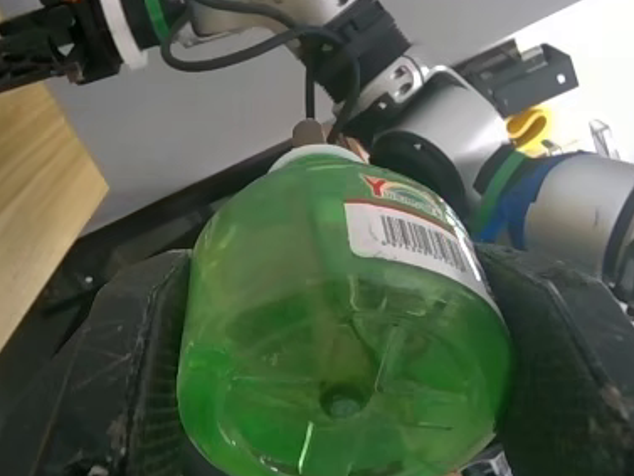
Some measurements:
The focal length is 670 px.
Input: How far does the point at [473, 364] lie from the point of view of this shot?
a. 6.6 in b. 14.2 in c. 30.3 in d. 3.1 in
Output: d
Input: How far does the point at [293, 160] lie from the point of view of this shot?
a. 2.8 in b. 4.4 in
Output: b
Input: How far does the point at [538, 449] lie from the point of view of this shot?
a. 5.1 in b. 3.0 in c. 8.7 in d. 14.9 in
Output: b
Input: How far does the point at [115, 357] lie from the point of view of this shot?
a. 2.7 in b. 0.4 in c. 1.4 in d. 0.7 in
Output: a
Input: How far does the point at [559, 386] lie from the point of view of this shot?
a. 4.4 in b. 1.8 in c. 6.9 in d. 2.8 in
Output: d
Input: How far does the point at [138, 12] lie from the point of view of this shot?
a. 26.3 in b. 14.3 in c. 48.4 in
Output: b
